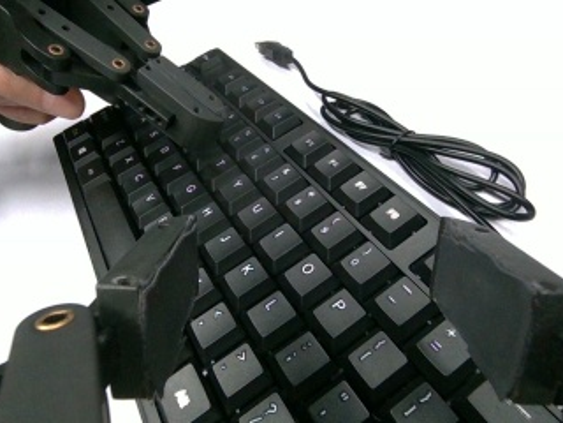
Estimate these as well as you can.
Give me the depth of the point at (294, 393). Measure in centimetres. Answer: 11.8
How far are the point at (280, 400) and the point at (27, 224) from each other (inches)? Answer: 7.3
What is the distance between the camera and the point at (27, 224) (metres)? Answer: 0.219
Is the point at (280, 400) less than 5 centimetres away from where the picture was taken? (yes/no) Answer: No.
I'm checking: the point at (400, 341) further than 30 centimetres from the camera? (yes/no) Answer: No.
